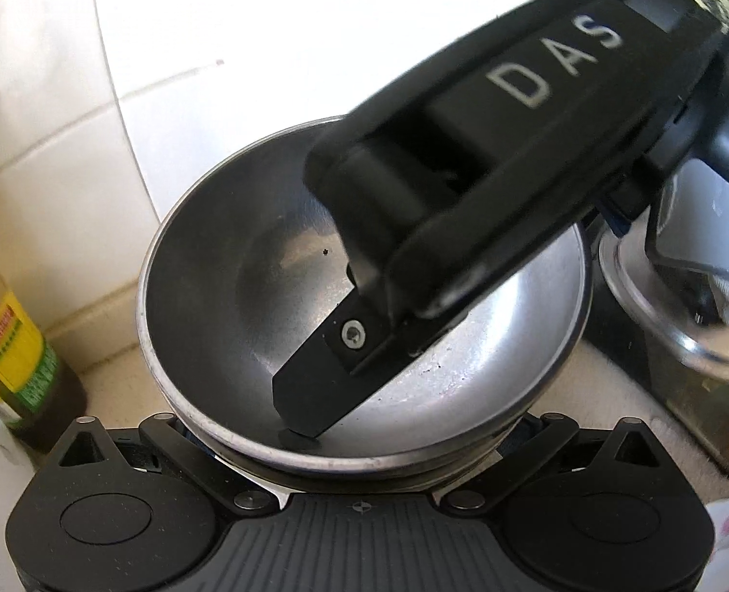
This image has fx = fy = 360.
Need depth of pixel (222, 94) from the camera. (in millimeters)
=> Approximately 201 mm
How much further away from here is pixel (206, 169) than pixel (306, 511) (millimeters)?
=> Approximately 168 mm
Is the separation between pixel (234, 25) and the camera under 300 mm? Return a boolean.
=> True
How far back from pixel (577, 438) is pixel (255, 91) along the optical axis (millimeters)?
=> Approximately 135 mm
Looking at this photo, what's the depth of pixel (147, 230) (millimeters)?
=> Approximately 221 mm
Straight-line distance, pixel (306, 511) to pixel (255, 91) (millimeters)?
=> Approximately 247 mm
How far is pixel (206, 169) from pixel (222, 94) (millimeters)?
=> Approximately 55 mm
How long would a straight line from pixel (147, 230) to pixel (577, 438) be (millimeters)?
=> Approximately 270 mm
